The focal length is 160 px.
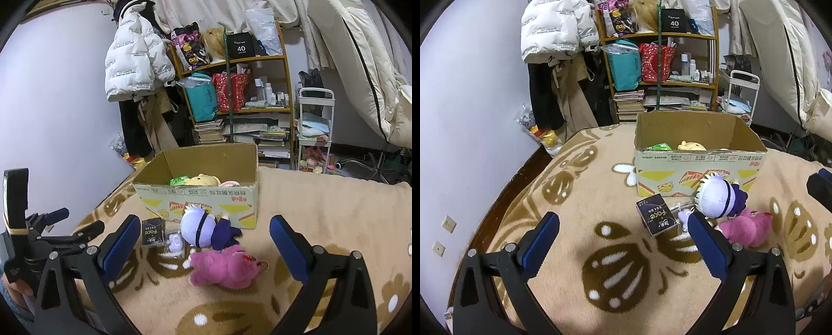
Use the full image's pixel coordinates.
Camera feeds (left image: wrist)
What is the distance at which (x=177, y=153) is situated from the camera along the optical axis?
15.78 inches

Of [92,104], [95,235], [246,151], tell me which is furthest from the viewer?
[92,104]

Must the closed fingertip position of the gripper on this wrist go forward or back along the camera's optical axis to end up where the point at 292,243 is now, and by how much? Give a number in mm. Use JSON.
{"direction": "back", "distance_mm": 56}

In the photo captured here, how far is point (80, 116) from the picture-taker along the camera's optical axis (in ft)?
2.84

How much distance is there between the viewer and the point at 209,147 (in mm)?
370

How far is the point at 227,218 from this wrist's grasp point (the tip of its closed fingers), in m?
0.15

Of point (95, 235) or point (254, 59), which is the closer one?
point (95, 235)

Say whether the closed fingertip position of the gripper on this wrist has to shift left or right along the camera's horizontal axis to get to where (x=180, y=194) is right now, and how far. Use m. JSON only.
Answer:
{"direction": "left", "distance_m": 0.043}

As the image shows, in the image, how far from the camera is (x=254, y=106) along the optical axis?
90.3 centimetres

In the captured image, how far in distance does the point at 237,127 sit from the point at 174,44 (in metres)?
0.72

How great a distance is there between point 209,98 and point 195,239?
2.903 ft

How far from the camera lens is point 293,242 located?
0.07 m

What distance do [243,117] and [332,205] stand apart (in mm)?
862

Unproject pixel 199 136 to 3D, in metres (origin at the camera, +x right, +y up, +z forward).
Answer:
(-0.041, 0.254, 1.133)

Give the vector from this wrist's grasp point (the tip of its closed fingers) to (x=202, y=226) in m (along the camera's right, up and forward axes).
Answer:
(-0.005, -0.055, 0.123)

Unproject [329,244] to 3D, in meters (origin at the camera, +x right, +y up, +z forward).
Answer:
(0.225, -0.135, 0.200)

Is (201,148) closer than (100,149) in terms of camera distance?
Yes

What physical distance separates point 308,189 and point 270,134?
28.11 inches

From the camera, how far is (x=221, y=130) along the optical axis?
1.07 meters

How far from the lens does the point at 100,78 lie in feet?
3.01

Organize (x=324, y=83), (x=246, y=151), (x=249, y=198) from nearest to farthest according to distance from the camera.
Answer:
(x=249, y=198), (x=246, y=151), (x=324, y=83)

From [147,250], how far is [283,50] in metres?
1.02

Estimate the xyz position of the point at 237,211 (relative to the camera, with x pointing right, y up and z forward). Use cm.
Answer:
(5.6, -6.9, 26.1)

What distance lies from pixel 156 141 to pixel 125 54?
0.69 meters

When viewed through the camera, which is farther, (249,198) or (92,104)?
(92,104)

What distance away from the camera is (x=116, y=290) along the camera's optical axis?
21.8 centimetres

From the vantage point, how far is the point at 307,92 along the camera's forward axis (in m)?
0.58
